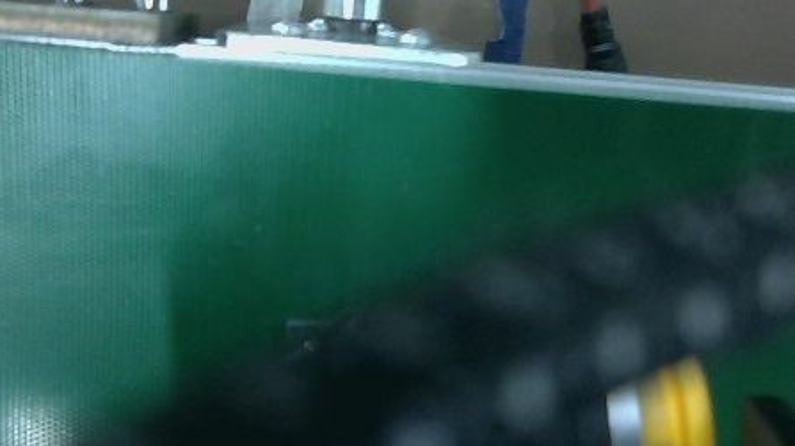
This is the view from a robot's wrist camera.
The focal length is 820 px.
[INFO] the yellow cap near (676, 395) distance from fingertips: 3.6 centimeters.
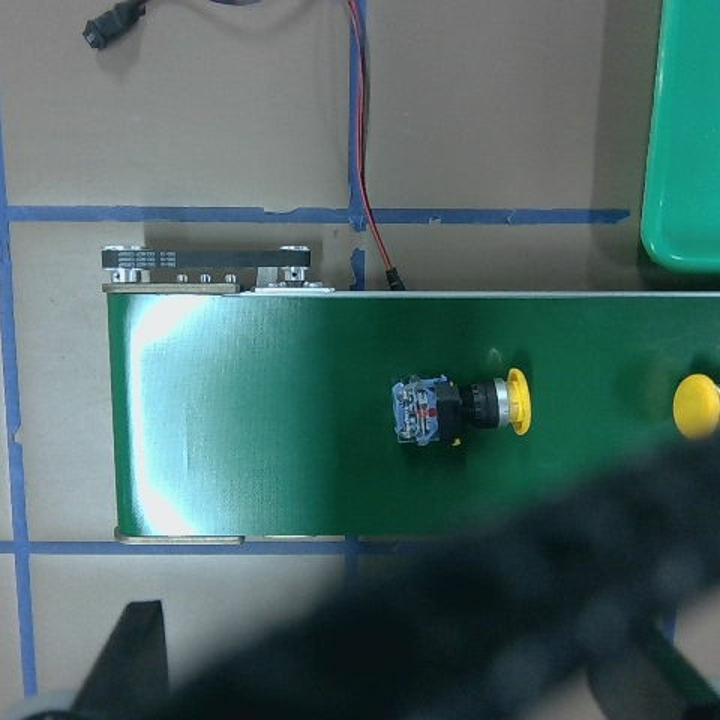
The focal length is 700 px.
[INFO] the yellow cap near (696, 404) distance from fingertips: 33.3 centimeters.
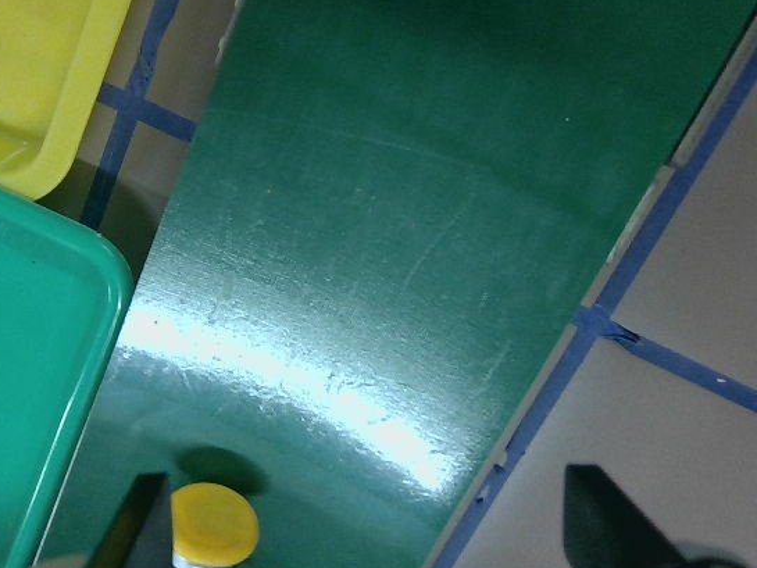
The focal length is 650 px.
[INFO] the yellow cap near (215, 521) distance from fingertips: 10.9 centimeters.
